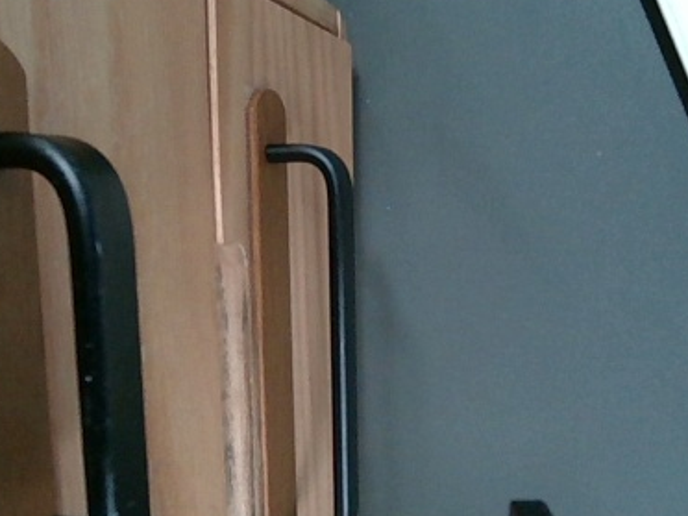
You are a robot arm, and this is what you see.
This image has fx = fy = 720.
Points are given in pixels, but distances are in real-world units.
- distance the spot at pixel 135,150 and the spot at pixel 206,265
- Measured point to point, the spot at pixel 135,150 and the spot at pixel 206,265 are 5.3 cm apart.
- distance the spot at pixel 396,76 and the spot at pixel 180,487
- Measured point to point, the spot at pixel 396,76 and the spot at pixel 180,487 are 25.6 cm apart.
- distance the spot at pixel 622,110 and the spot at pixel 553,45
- Measured point to point, the spot at pixel 622,110 and the spot at pixel 553,45 are 4.8 cm apart.
